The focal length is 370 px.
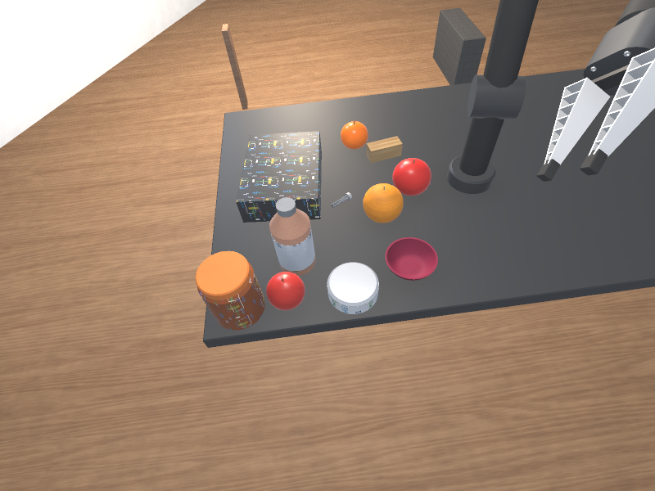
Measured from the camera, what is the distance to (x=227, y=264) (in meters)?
0.551

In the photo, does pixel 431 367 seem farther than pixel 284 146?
Yes

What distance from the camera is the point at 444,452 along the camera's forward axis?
114.9 cm

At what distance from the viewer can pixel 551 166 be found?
0.368 metres

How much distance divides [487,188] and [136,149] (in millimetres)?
2108

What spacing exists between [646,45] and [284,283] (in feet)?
1.612

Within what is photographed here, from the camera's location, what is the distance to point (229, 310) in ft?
1.801

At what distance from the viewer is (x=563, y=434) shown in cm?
115.9

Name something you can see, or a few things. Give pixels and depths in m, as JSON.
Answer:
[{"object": "box", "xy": [281, 175], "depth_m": 0.744}, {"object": "bottle", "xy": [292, 237], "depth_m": 0.583}, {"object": "can", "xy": [353, 288], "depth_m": 0.601}, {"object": "block", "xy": [384, 149], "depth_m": 0.820}]

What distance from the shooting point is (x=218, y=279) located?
0.535 meters

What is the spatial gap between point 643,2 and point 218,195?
710mm

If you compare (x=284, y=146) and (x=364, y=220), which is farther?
(x=284, y=146)

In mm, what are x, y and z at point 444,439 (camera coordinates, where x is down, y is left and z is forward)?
(610, -369, 1170)

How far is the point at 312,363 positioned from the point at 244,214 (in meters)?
0.791

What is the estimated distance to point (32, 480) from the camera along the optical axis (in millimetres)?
1172

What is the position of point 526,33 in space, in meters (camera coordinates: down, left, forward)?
(-0.319, -0.298, 0.559)

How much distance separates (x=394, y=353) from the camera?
1351 millimetres

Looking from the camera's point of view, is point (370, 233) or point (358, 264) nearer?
point (358, 264)
